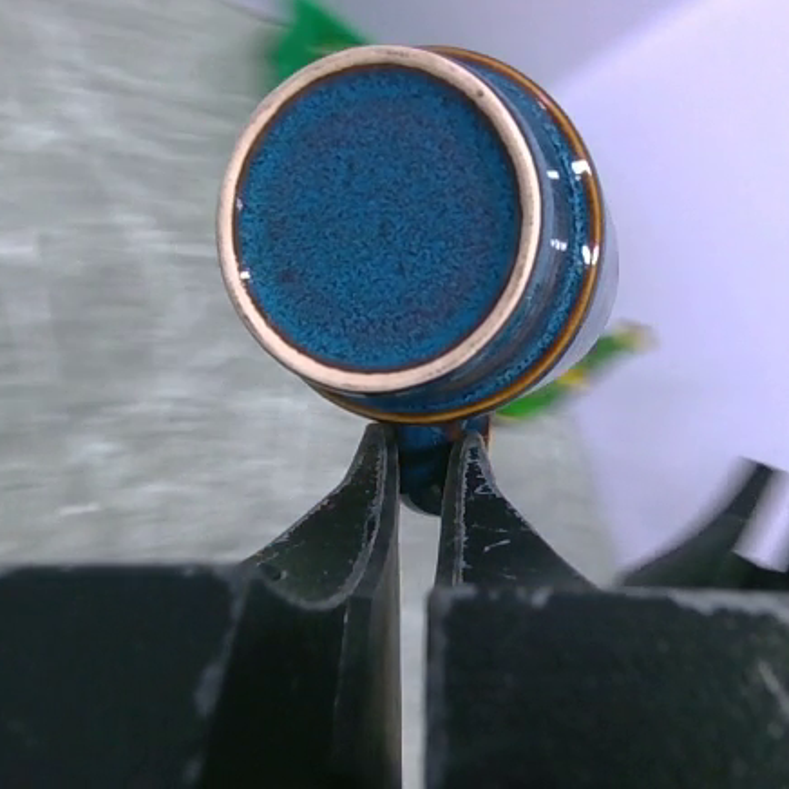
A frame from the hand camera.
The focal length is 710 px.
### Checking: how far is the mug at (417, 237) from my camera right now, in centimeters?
The mug at (417, 237) sits about 10.2 cm away.

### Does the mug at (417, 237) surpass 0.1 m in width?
no

